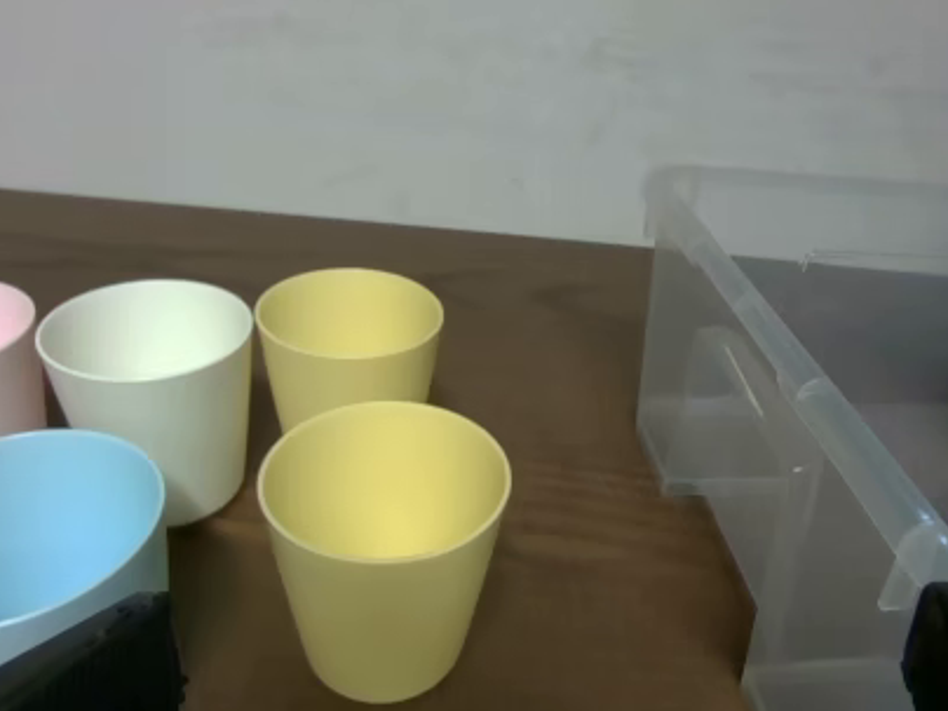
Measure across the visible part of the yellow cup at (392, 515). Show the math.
Physical size: about 9.9 cm
Edges: (361, 405), (440, 680)
Size in pixels = sqrt((440 - 361)^2 + (680 - 405)^2) = 286 px
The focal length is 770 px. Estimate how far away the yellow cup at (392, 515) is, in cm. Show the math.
Distance from the camera = focal length * physical size / size in pixels = 770 * 9.9 / 286 = 26.7 cm
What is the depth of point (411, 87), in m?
0.546
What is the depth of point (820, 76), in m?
0.545
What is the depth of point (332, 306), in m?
0.345
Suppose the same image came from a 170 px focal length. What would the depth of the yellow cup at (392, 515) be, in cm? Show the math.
Distance from the camera = focal length * physical size / size in pixels = 170 * 9.9 / 286 = 5.9 cm
